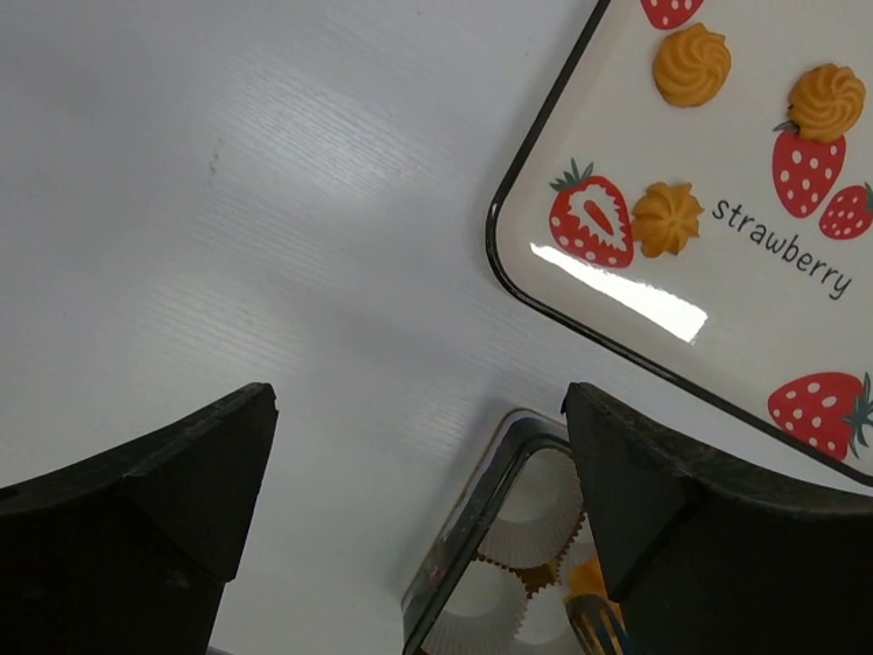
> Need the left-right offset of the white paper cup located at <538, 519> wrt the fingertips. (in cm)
Looks like 6.7 cm right.
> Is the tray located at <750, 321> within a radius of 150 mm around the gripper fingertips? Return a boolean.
False
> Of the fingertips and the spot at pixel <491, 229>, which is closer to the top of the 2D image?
The spot at pixel <491, 229> is closer to the top edge than the fingertips.
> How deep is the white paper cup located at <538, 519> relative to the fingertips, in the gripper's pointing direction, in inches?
Something like 1.5 in.
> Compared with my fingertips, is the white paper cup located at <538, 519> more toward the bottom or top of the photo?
The white paper cup located at <538, 519> is nearer the bottom of the photo than the fingertips.
